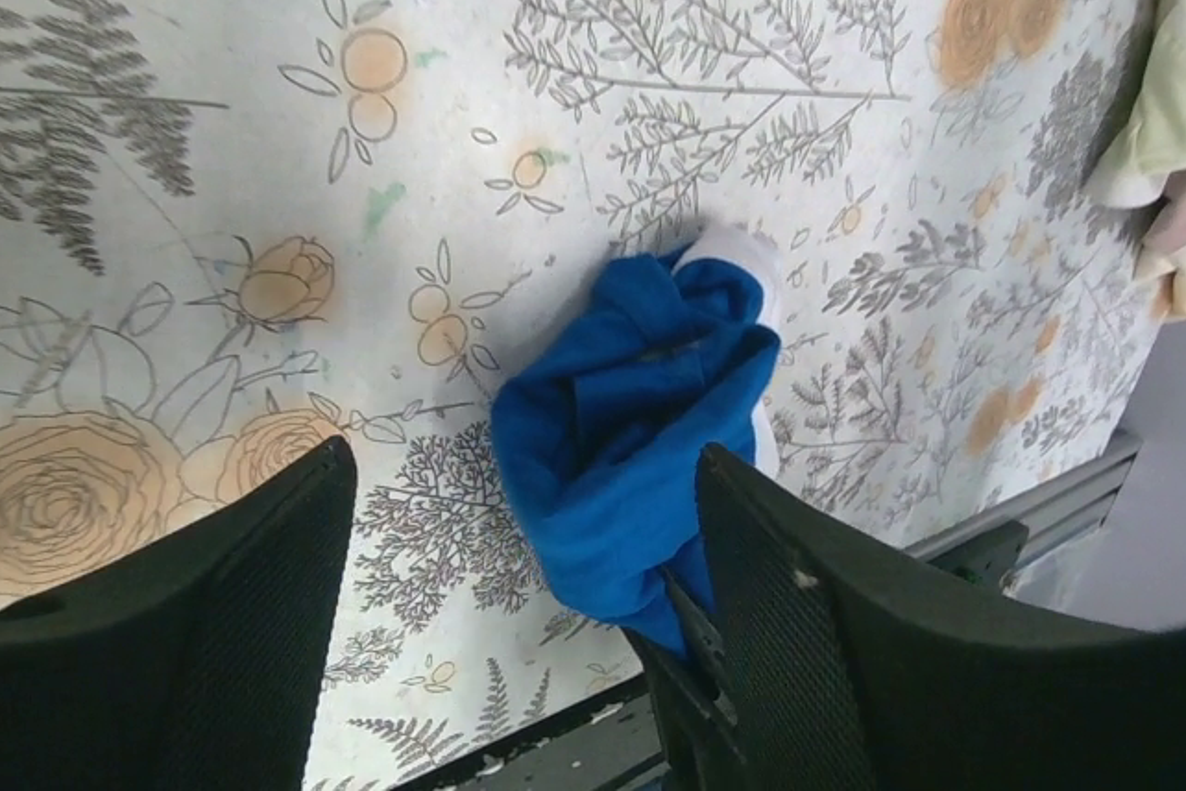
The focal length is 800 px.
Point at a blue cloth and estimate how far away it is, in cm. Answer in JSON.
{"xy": [641, 389], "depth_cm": 18.2}
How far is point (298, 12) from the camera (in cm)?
13.3
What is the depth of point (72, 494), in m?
0.142
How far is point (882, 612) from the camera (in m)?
0.074
